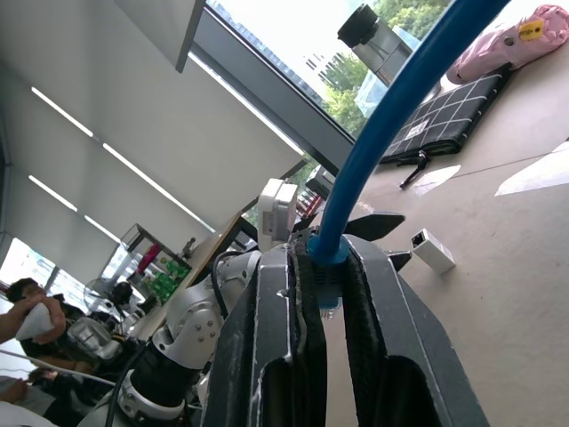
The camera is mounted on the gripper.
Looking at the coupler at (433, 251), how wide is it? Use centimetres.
2.3 centimetres
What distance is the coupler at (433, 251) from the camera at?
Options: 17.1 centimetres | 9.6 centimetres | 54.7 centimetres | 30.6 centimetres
30.6 centimetres
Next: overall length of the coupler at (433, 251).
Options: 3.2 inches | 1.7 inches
1.7 inches
